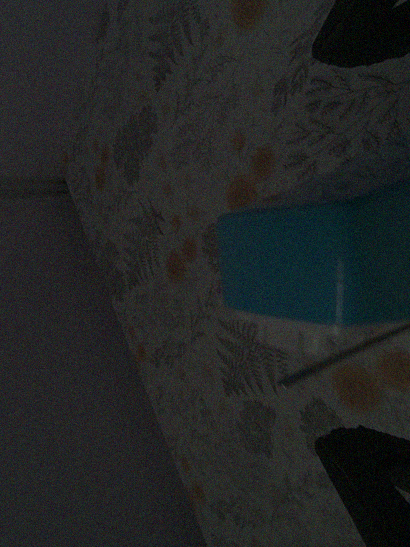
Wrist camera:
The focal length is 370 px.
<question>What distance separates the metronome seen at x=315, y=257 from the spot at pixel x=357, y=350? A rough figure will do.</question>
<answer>231 mm</answer>
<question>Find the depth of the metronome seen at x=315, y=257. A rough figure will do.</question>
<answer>72 mm</answer>
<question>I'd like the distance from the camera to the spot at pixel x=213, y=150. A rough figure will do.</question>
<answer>376 mm</answer>
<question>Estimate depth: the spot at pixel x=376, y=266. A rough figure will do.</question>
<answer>72 mm</answer>
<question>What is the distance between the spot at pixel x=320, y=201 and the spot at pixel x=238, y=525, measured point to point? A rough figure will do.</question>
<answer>484 mm</answer>
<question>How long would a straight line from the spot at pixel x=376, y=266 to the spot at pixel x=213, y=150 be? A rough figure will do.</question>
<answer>329 mm</answer>
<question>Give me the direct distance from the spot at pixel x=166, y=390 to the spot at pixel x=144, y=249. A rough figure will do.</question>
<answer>200 mm</answer>
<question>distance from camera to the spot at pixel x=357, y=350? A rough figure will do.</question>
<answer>276 mm</answer>
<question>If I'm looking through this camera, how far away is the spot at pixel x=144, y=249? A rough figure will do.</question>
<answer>517 mm</answer>
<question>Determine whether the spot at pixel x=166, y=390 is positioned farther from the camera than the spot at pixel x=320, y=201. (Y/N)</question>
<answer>Y</answer>
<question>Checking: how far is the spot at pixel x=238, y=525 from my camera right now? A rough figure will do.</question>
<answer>443 mm</answer>
